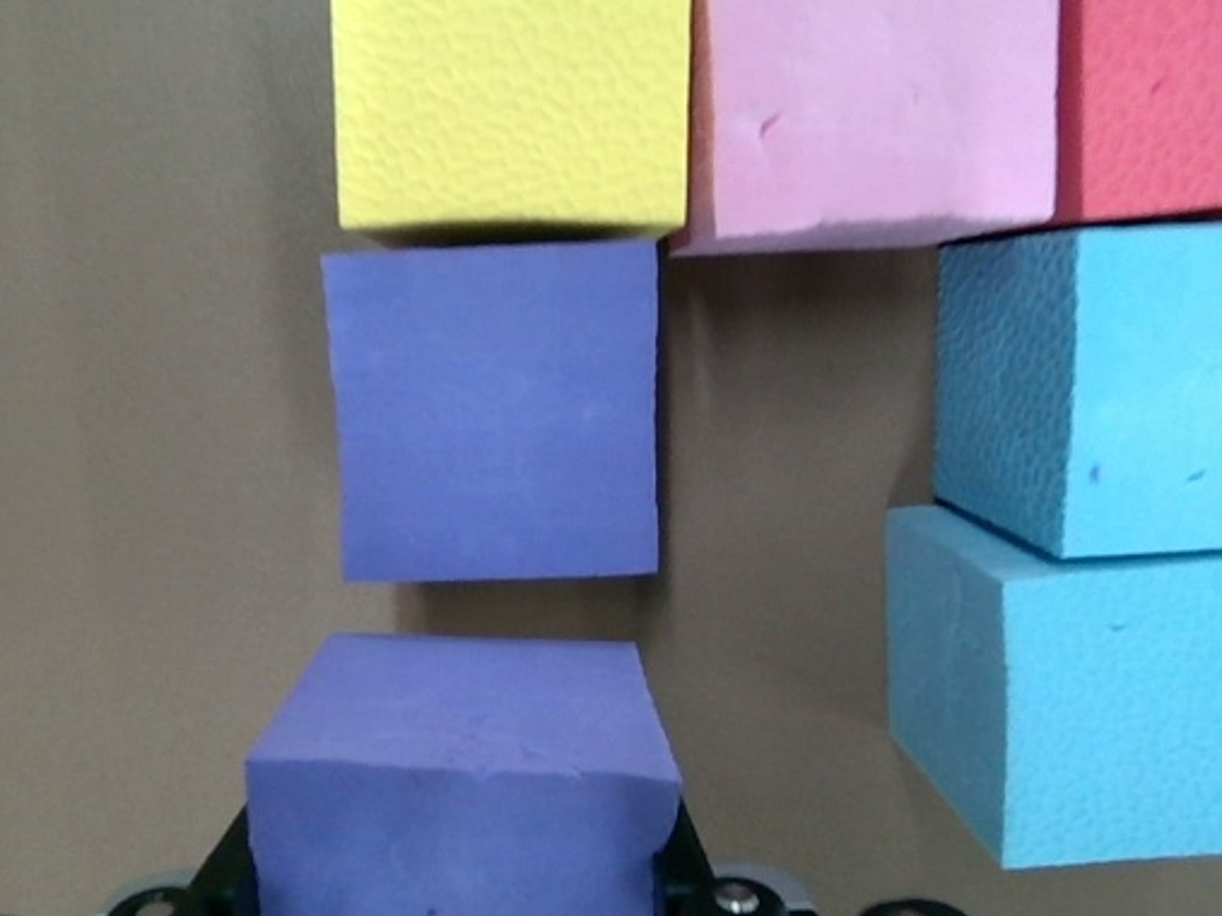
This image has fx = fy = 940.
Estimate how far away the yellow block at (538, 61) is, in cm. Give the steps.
True size ≈ 5.9 cm
Endpoints: (336, 61), (688, 61)
Size in the image = 688 − 336 = 352 px
Depth = focal length × true size ÷ size in the image = 940 × 5.9 ÷ 352 = 15.8 cm
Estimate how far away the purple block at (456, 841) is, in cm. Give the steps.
True size ≈ 5.7 cm
Endpoints: (251, 841), (664, 841)
Size in the image = 664 − 251 = 413 px
Depth = focal length × true size ÷ size in the image = 940 × 5.7 ÷ 413 = 13.0 cm
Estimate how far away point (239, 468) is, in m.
0.234
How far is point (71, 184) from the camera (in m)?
0.222
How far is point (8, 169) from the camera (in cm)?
22.2
